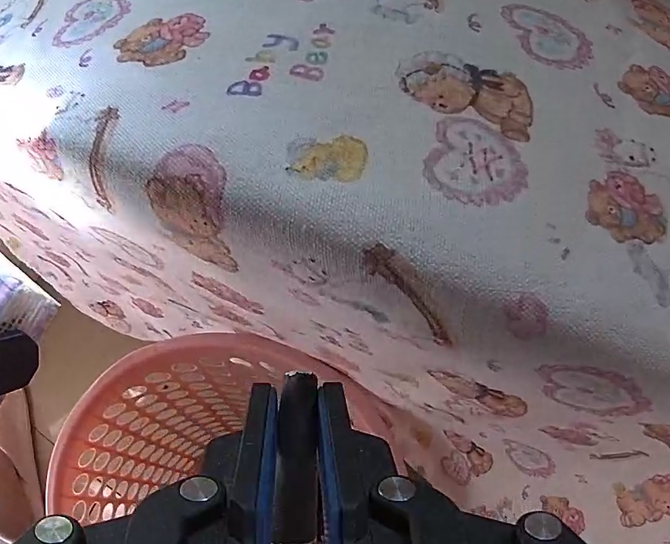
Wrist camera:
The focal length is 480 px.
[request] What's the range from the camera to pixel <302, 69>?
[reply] 12.6 cm
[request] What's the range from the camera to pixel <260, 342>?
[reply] 30.7 cm
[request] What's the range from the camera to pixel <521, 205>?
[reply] 10.3 cm
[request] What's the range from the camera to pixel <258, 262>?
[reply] 12.2 cm
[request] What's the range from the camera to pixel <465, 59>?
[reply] 12.8 cm
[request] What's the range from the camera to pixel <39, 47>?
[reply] 14.3 cm
